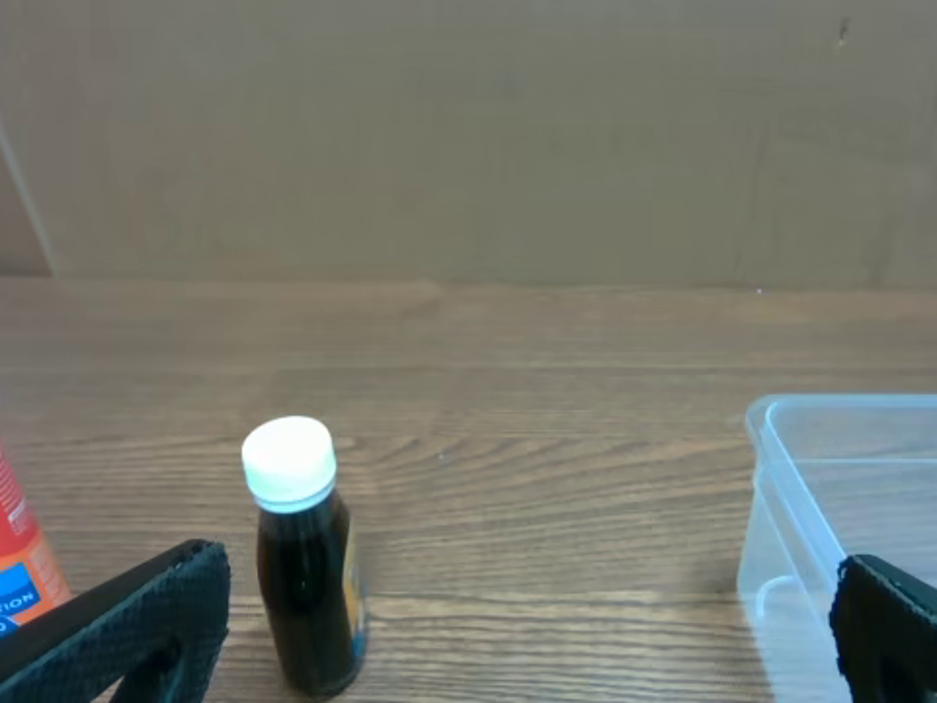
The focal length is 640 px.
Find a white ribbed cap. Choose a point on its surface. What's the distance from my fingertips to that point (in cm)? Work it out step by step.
Where the fingertips would meet: pixel (524, 577), depth ≈ 9.5 cm
White ribbed cap: pixel (285, 450), depth ≈ 21.5 cm
Ahead = object depth - fingertip depth = 21.5 - 9.5 = 12.0 cm
Right of the fingertips ≈ -8.2 cm
Down from the fingertips ≈ -0.1 cm
Straight-line distance = √(ahead² + right² + down²) = √(12.0² + (-8.2)² + (-0.1)²) = 14.5 cm
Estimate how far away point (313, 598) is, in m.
0.223
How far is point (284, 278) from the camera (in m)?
0.618
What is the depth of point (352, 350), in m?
0.500
